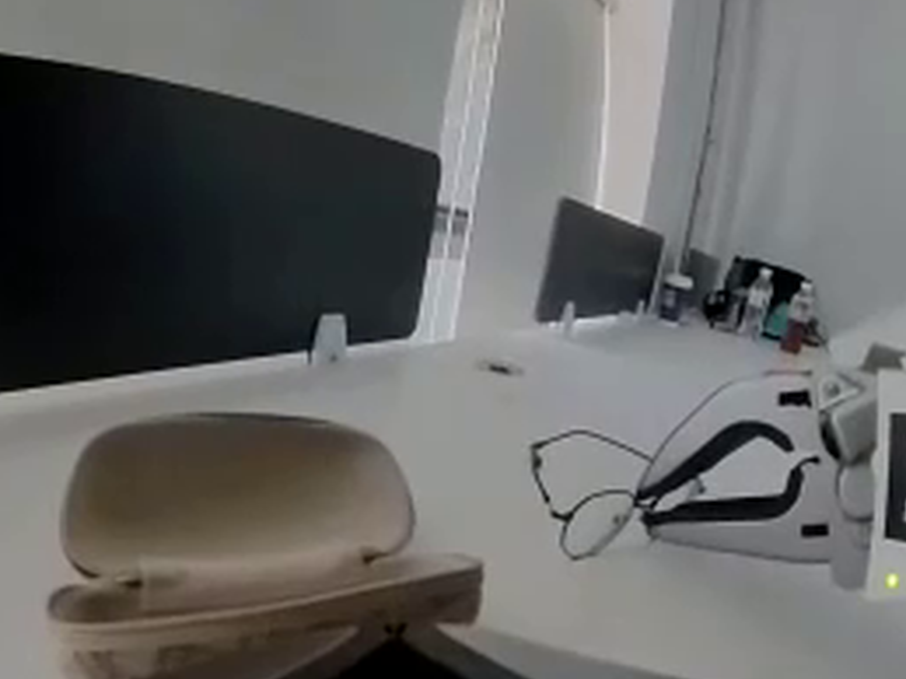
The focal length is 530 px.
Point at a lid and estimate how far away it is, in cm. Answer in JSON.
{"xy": [180, 498], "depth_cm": 22.8}
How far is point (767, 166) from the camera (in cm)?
251.0
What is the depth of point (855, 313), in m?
2.383
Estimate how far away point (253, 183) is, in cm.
45.1
